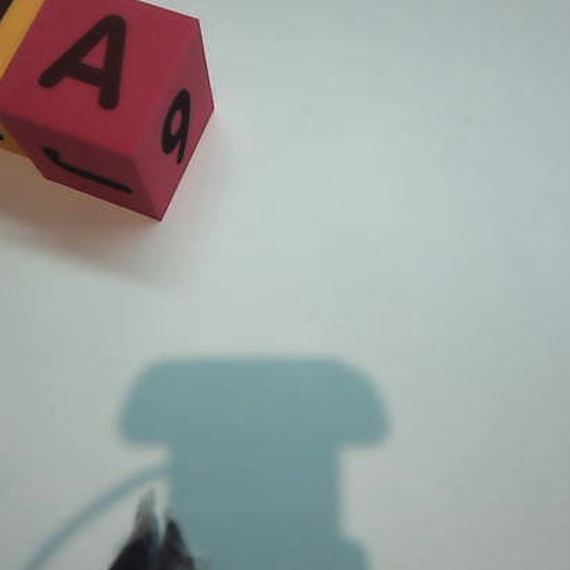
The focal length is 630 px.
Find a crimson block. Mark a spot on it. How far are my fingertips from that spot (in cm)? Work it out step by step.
Where the fingertips would meet: at (159, 534), depth ≈ 9.6 cm
Crimson block: at (104, 94), depth ≈ 19.2 cm
Ahead = object depth - fingertip depth = 19.2 - 9.6 = 9.6 cm
Right of the fingertips ≈ -2.6 cm
Down from the fingertips ≈ -9.5 cm
Straight-line distance = √(ahead² + right² + down²) = √(9.6² + (-2.6)² + (-9.5)²) = 13.8 cm
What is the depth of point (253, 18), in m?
0.256
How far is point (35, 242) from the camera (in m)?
0.236
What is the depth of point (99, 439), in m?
0.215
